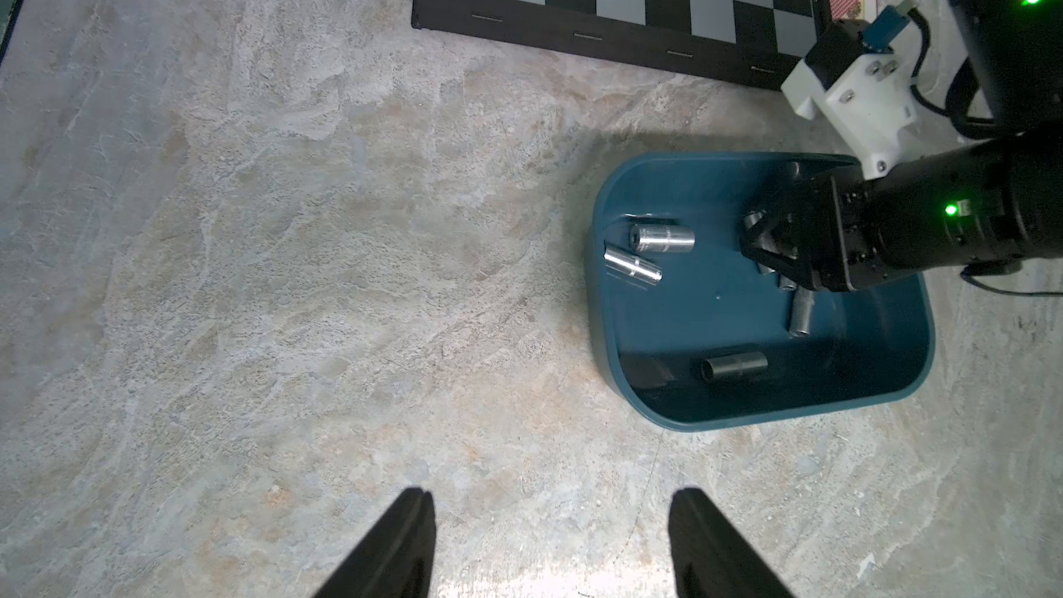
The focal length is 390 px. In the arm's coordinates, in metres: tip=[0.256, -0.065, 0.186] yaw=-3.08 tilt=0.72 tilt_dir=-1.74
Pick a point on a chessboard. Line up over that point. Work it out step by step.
Chessboard: pixel (689, 1)
Going straight down, the gripper lands at: (503, 426)
Error right in the image ≈ 0.140 m
Error up in the image ≈ 0.309 m
Image right, in the arm's axes = (cos(yaw), sin(yaw)) = (cos(-3.08), sin(-3.08)) = (-0.998, -0.062)
Image up, in the arm's axes = (-sin(yaw), cos(yaw)) = (0.062, -0.998)
Move = error right × image right + error up × image up = 0.140 × (-0.998, -0.062) + 0.309 × (0.062, -0.998) = (-0.121, -0.317) m
Target = tip + move = (0.256, -0.065) + (-0.121, -0.317) = (0.135, -0.382) m
Distance to move = √((-0.121)² + (-0.317)²) = 0.339 m
Lined up to begin with (within 0.02 m)? 0.339 ≥ 0.02, so no
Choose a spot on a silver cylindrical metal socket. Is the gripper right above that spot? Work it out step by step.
Silver cylindrical metal socket: pixel (740, 365)
Going straight down, the gripper lands at: (503, 426)
Error right in the image ≈ 0.176 m
Error up in the image ≈ 0.037 m
Image right, in the arm's axes = (cos(yaw), sin(yaw)) = (cos(-3.08), sin(-3.08)) = (-0.998, -0.062)
Image up, in the arm's axes = (-sin(yaw), cos(yaw)) = (0.062, -0.998)
Move = error right × image right + error up × image up = 0.176 × (-0.998, -0.062) + 0.037 × (0.062, -0.998) = (-0.173, -0.048) m
Target = tip + move = (0.256, -0.065) + (-0.173, -0.048) = (0.083, -0.113) m
Distance to move = √((-0.173)² + (-0.048)²) = 0.180 m
Lined up (within 0.02 m)? 0.180 ≥ 0.02, so no
